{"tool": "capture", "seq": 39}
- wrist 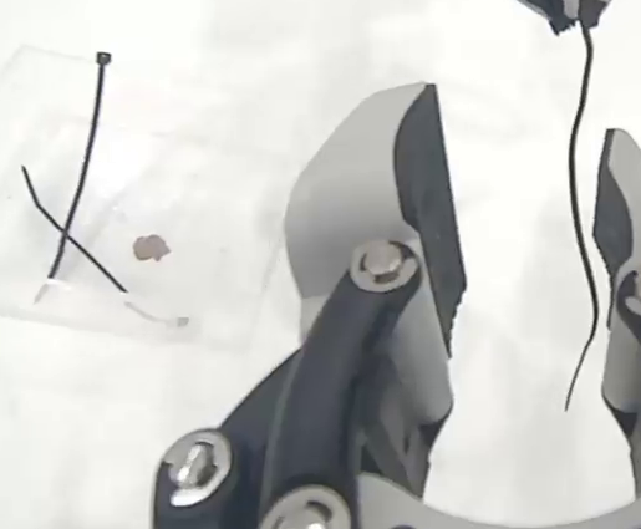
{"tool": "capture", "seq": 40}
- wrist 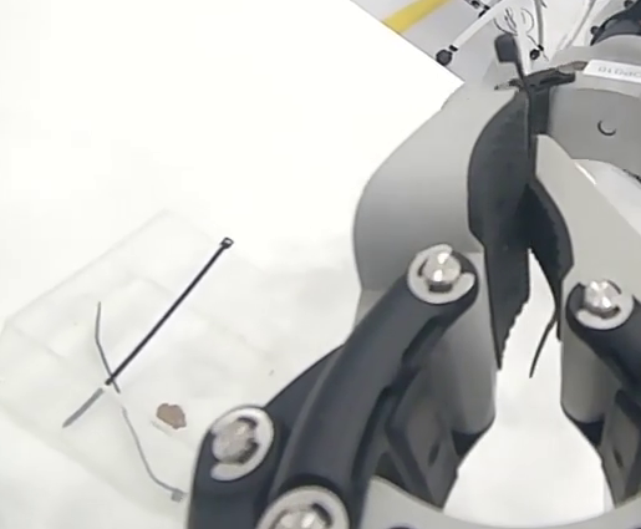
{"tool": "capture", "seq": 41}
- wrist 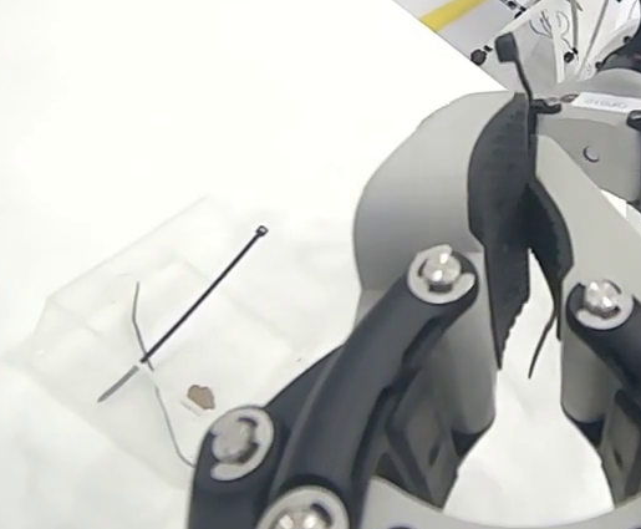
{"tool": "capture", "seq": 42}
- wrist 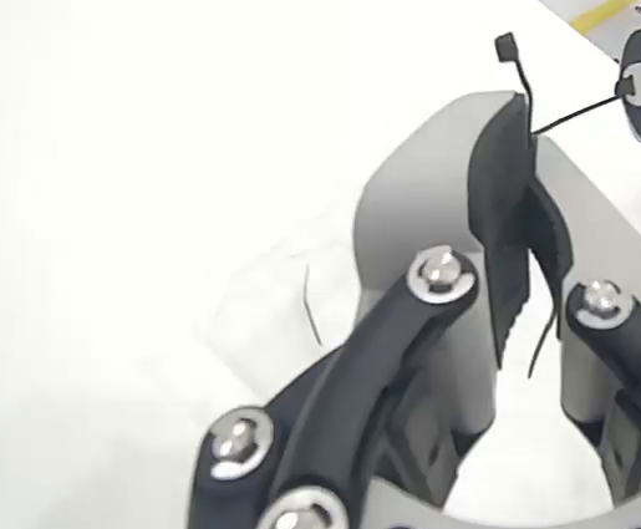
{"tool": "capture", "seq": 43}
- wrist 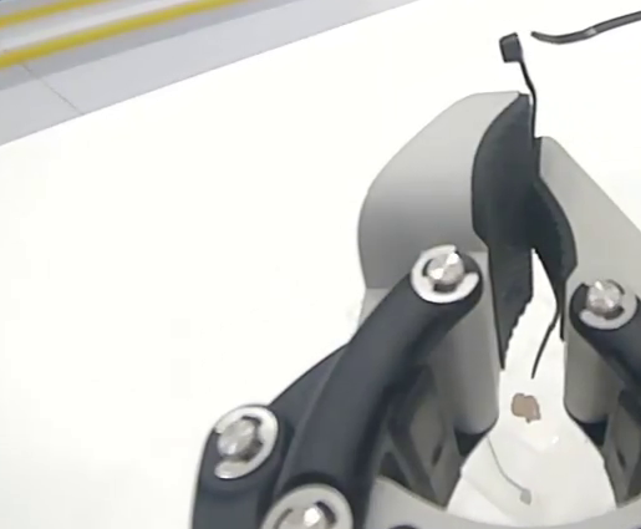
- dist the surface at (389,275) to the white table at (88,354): 22.8cm
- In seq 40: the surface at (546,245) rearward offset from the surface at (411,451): 2.1cm
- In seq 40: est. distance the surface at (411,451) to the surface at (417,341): 1.4cm
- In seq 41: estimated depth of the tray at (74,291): 31.8cm
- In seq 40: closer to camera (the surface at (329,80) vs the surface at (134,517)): the surface at (134,517)
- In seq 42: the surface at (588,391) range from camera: 8.7cm
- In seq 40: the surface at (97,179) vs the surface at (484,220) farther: the surface at (97,179)
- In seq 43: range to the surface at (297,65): 47.9cm
